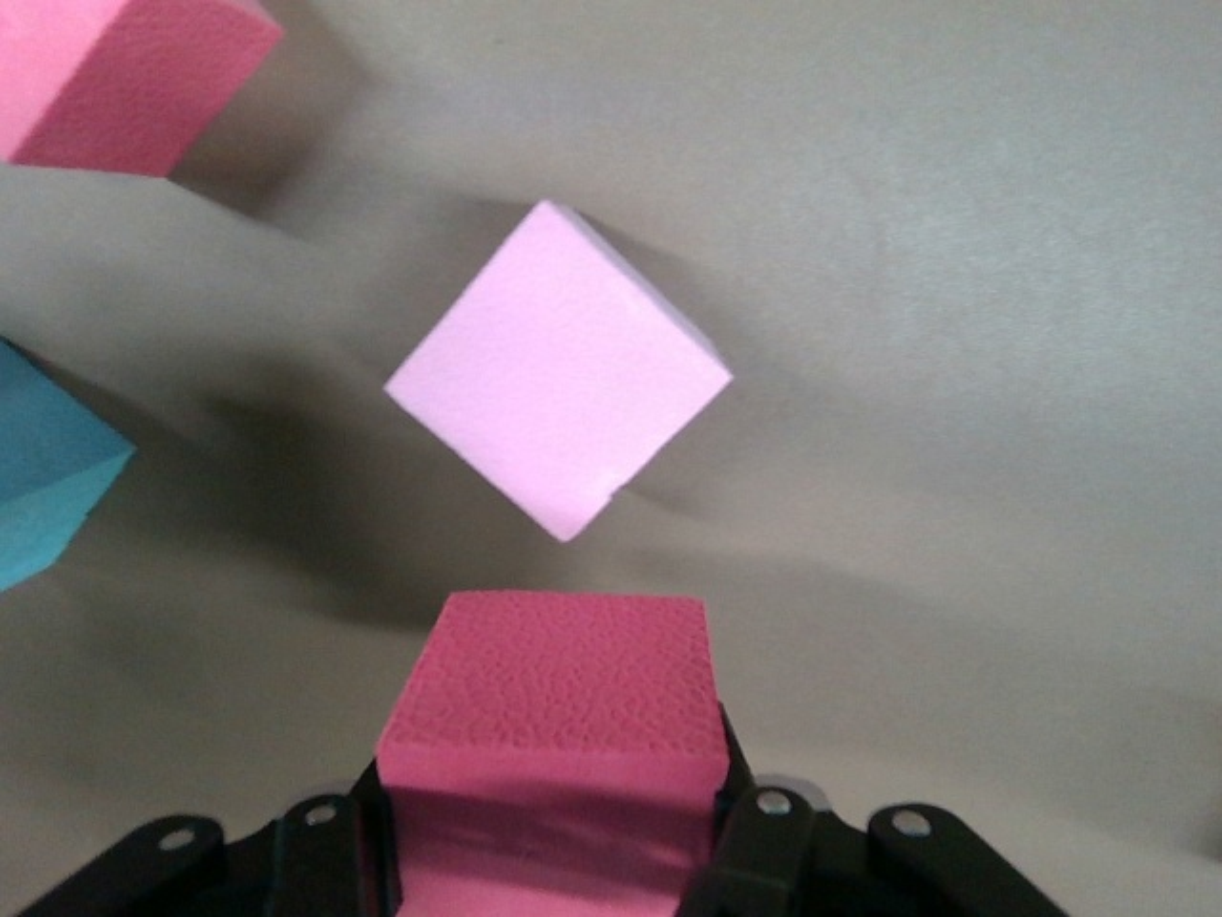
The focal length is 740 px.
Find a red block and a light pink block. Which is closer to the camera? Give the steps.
Red block: at (550, 734), depth ≈ 12.5 cm
Light pink block: at (558, 369), depth ≈ 17.5 cm
Comparison: 12.5 < 17.5
Closer to the camera: red block
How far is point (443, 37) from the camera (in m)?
0.210
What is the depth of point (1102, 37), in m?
0.200
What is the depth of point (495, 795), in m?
0.122
